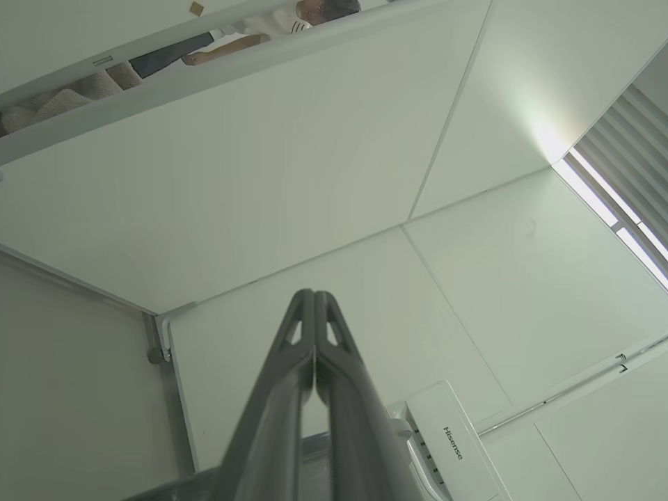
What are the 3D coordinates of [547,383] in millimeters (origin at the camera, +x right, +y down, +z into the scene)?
(557, 347, 904)

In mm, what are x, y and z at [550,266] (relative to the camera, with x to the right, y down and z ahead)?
(644, 50, 1032)

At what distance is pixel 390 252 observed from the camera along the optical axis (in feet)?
3.543

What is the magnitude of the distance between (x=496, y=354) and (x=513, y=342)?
61mm

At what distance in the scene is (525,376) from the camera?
0.914 meters

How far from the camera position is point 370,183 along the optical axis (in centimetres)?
83.9

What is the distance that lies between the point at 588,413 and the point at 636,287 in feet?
1.325

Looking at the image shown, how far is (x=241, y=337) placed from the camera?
3.275 ft

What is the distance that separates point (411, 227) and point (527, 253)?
351 mm

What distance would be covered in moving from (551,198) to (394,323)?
2.205 feet

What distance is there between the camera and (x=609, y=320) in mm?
960

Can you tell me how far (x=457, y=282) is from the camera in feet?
3.379

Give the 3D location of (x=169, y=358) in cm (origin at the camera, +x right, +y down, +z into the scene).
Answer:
(-48.6, 32.3, 99.1)

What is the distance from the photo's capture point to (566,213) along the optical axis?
110.0 cm

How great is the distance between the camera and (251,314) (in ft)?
3.356

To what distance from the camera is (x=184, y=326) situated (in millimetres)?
1022

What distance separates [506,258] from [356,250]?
1.483 feet

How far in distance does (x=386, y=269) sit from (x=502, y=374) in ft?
1.358
